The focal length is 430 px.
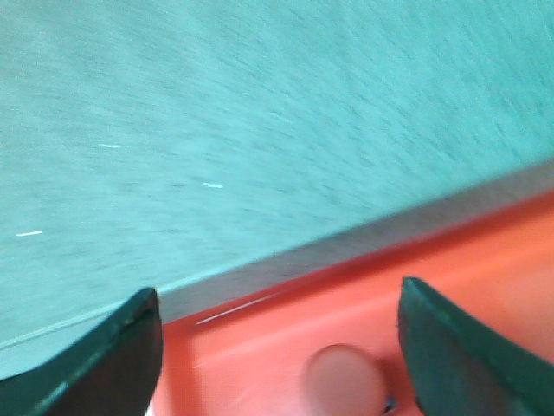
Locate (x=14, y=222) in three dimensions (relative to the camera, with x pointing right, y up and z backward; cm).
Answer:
(-15.5, -1.4, -25.7)

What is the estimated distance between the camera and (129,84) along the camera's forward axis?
0.294 meters

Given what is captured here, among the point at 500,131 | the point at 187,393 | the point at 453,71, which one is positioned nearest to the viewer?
the point at 500,131

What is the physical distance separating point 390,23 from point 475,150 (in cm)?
10.2

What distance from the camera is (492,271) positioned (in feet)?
0.879

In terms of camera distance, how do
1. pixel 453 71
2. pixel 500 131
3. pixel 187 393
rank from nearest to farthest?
pixel 500 131 → pixel 453 71 → pixel 187 393

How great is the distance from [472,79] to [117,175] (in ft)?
0.679

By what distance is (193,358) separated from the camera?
287 mm

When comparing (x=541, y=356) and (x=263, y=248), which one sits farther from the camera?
(x=541, y=356)

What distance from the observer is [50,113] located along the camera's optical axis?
298 mm

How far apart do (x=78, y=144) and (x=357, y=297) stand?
8.13 inches

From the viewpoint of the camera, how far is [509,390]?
6.6 centimetres

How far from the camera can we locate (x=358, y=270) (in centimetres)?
28.7

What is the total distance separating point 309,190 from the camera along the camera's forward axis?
0.726 feet

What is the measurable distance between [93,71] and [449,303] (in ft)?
0.967

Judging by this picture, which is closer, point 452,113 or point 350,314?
point 452,113

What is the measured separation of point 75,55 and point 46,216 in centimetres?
13.9

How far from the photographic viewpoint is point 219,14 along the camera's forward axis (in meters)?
0.308

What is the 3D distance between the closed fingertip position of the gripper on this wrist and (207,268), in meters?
0.104

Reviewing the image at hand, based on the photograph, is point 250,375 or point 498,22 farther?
point 250,375

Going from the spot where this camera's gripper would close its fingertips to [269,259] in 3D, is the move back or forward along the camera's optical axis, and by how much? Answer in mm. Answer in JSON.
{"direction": "forward", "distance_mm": 97}

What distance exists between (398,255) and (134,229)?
168mm

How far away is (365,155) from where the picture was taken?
22.3 cm

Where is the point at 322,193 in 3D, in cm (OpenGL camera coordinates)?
(2.5, 0.2, -21.9)

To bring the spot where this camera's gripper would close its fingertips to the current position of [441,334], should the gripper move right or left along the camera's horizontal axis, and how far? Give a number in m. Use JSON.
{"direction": "right", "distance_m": 0.032}

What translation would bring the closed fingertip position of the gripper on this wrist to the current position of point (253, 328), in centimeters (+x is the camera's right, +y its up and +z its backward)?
(-1.7, -5.5, -16.9)

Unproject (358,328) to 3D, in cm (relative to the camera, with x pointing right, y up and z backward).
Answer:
(5.3, -8.2, -27.0)
